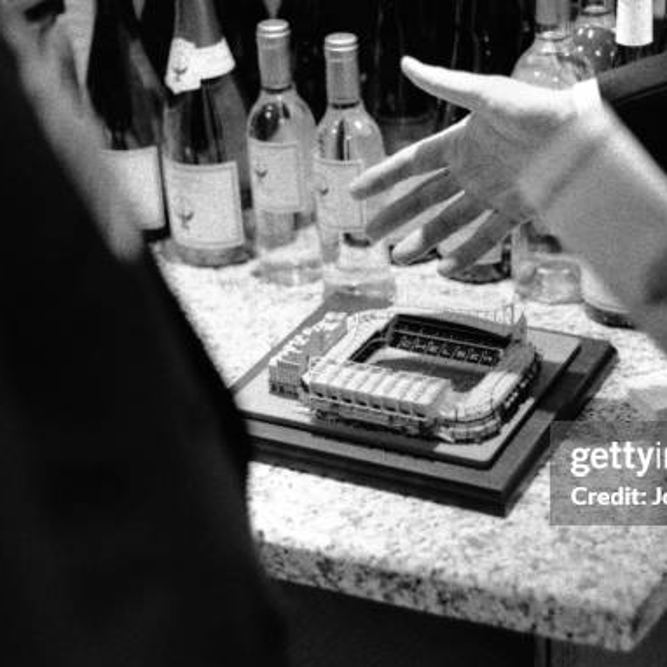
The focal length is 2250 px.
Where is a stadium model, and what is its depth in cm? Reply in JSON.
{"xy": [412, 369], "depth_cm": 207.2}
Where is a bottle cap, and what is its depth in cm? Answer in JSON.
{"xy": [275, 53], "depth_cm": 224.4}
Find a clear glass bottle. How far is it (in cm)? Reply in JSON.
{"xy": [336, 177], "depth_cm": 227.1}
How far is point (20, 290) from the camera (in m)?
1.233
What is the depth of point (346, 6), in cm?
242.2
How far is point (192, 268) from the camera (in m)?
2.387
